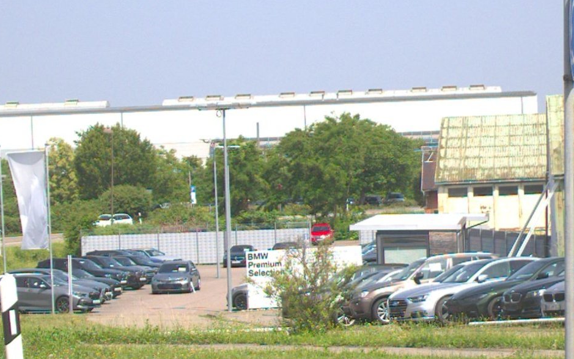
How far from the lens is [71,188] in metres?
73.9

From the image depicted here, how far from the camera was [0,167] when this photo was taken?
7428 centimetres

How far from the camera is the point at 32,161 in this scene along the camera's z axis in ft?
245

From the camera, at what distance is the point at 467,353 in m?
26.6

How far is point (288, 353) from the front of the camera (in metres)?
25.0

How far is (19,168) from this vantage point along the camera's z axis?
73.9 m

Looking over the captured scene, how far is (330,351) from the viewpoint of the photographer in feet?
82.7

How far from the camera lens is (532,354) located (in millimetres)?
23779

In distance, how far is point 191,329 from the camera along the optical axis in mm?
29389
